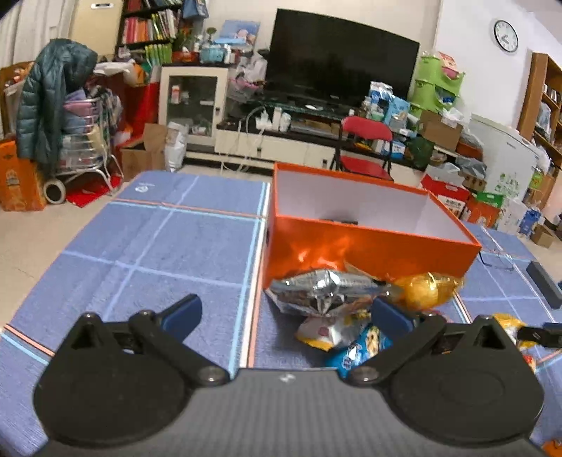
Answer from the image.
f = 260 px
[INFO] the open orange box at (369,246) z distance from camera (m): 0.274
[INFO] nearer of the blue checked mat at (183,246) and the crumpled silver foil packet at (327,288): crumpled silver foil packet
[INFO] the orange-yellow bag at (427,287) camera depth (m): 0.238
[INFO] real distance the spot at (405,48) to the open orange box at (369,246) (m): 1.780
[INFO] nearer to lens (the blue packet at (362,348) / the spot at (337,255)): blue packet at (362,348)
